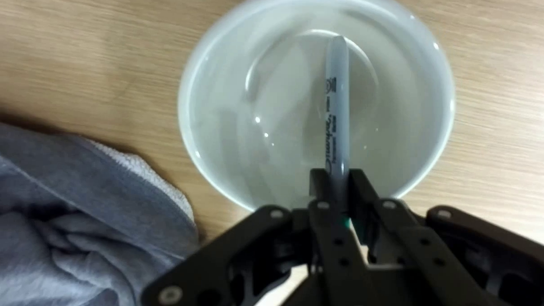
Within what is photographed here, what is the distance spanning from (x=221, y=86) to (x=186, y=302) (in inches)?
4.52

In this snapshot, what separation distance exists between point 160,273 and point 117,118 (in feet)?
0.378

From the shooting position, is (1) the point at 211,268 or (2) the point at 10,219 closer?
(1) the point at 211,268

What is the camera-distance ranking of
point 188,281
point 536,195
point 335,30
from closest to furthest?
point 188,281
point 335,30
point 536,195

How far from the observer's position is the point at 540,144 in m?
0.224

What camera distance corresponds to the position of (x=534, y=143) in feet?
0.732

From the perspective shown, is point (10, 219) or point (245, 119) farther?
point (10, 219)

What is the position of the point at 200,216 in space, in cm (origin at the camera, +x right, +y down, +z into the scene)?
(-6.2, 5.5, 28.7)

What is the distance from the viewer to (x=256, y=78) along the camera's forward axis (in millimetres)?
201

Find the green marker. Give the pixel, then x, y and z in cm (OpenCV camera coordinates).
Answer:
(337, 109), at (3.3, -2.2, 16.3)

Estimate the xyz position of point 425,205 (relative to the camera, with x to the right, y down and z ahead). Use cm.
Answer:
(12.3, 4.2, 26.4)

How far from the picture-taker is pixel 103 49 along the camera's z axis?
0.206 meters

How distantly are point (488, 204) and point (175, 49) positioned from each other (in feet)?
0.846

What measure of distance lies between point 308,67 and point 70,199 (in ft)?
0.585

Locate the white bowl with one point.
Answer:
[404, 109]

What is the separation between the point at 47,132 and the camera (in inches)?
9.63

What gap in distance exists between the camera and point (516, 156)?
0.230 meters

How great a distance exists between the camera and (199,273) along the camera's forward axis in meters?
0.091

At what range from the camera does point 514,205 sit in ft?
0.842
